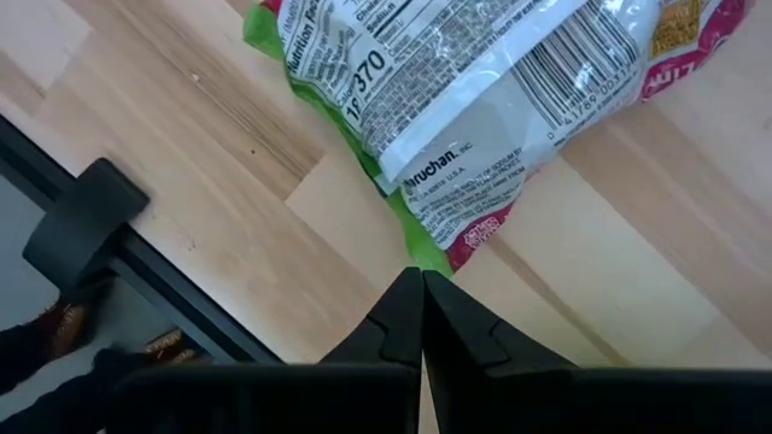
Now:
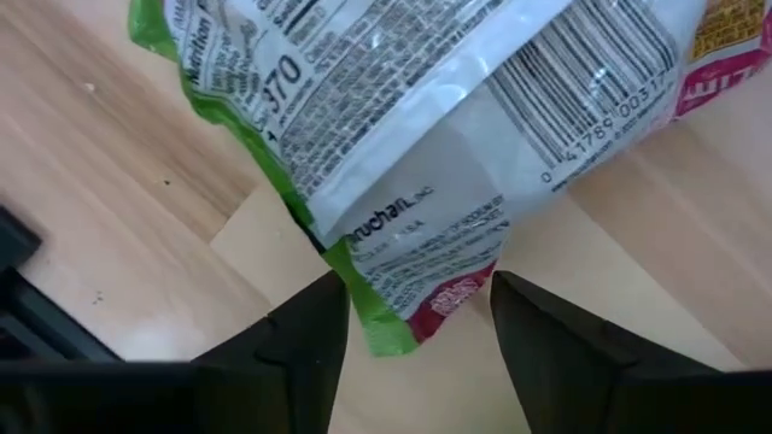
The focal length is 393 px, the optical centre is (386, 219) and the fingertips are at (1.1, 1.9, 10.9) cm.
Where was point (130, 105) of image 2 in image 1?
[226, 91]
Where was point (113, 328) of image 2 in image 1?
[204, 271]
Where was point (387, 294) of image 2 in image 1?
[433, 227]
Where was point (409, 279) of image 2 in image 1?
[450, 216]
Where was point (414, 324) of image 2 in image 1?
[451, 254]
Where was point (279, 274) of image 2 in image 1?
[339, 225]
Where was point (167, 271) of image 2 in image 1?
[249, 224]
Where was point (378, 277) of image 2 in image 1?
[427, 214]
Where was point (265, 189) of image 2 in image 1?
[332, 156]
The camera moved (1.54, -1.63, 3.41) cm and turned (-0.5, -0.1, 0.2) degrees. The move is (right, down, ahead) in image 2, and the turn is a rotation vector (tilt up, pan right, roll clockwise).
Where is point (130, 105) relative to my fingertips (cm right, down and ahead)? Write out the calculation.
In image 1: (226, 91)
Lens distortion: small
Corrected for the turn = (226, 91) rotated by (0.5, 0.1, -0.2) degrees = (226, 88)
Disparity in x = 226 - 130 = 96 px
Pixels from centre = 226 - 386 = -160 px
Depth = (focal length * move right - pixels from centre * move ahead) / disparity = (393 * 1.54 - (-160) * 3.41) / 96 = (605.22 - (-545.6)) / 96 = 1150.82 / 96 = 12.0 cm
Right of the camera = (x - centre x) * depth / focal length = (130 - 386) * 12.0 / 393 = -7.8 cm
Down from the camera = (y - centre y) * depth / focal length = (105 - 219) * 12.0 / 393 = -3.5 cm
From the fingertips = (right, down, depth) - fingertips = (-7.8, -3.5, 12.0) - (1.1, 1.9, 10.9) = (-8.9, -5.4, 1.1) cm
Is that point where the fingertips would close? no
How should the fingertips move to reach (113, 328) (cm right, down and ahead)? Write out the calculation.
In image 1: (204, 271)
Lens distortion: small
Corrected for the turn = (204, 271) rotated by (0.5, 0.1, -0.2) degrees = (205, 268)
Disparity in x = 205 - 113 = 92 px
Pixels from centre = 205 - 386 = -181 px
Depth = (focal length * move right - pixels from centre * move ahead) / disparity = (393 * 1.54 - (-181) * 3.41) / 92 = (605.22 - (-617.21)) / 92 = 1222.43 / 92 = 13.3 cm
Right of the camera = (x - centre x) * depth / focal length = (113 - 386) * 13.3 / 393 = -9.2 cm
Down from the camera = (y - centre y) * depth / focal length = (328 - 219) * 13.3 / 393 = 3.7 cm
From the fingertips = (right, down, depth) - fingertips = (-9.2, 3.7, 13.3) - (1.1, 1.9, 10.9) = (-10.3, 1.8, 2.4) cm
Is that point where the fingertips would close? no
